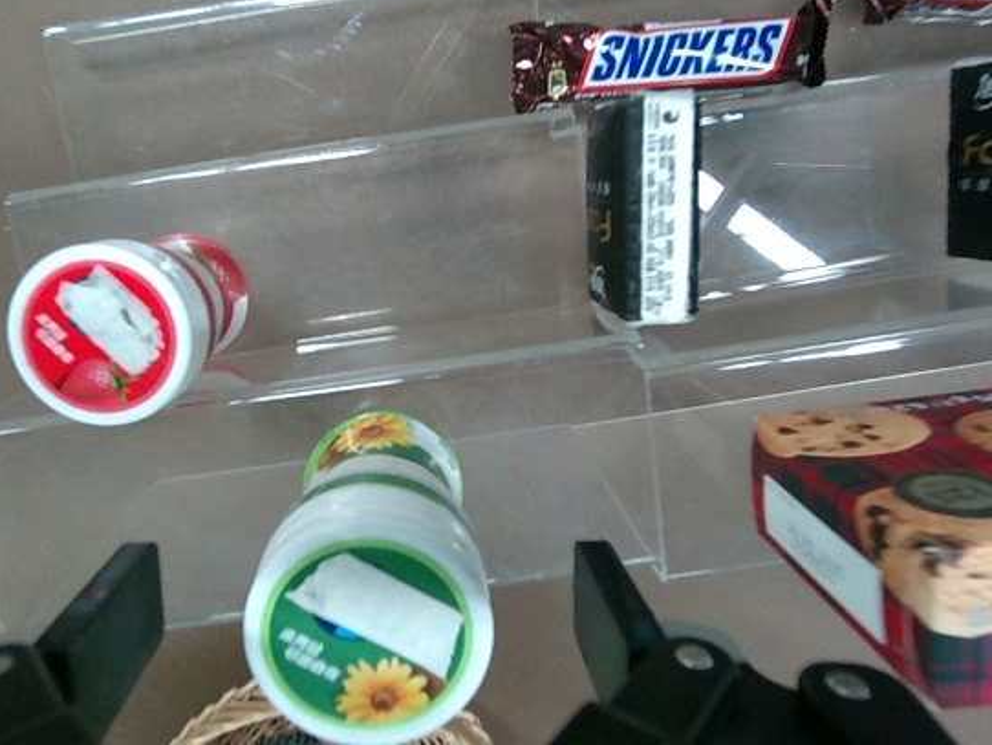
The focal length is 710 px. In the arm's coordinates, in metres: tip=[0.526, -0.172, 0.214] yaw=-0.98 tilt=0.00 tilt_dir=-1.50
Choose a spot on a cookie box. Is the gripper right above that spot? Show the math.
Cookie box: at (872, 493)
Going straight down, the gripper lands at: (370, 548)
Error right in the image ≈ 0.127 m
Error up in the image ≈ 0.000 m
Image right, in the arm's axes = (cos(yaw), sin(yaw)) = (cos(-0.98), sin(-0.98)) = (0.557, -0.830)
Image up, in the arm's axes = (-sin(yaw), cos(yaw)) = (0.830, 0.557)
Move = error right × image right + error up × image up = 0.127 × (0.557, -0.830) + 0.000 × (0.830, 0.557) = (0.071, -0.105) m
Target = tip + move = (0.526, -0.172) + (0.071, -0.105) = (0.597, -0.277) m
Distance to move = √(0.071² + (-0.105)²) = 0.127 m
Lined up (within 0.02 m)? 0.127 ≥ 0.02, so no
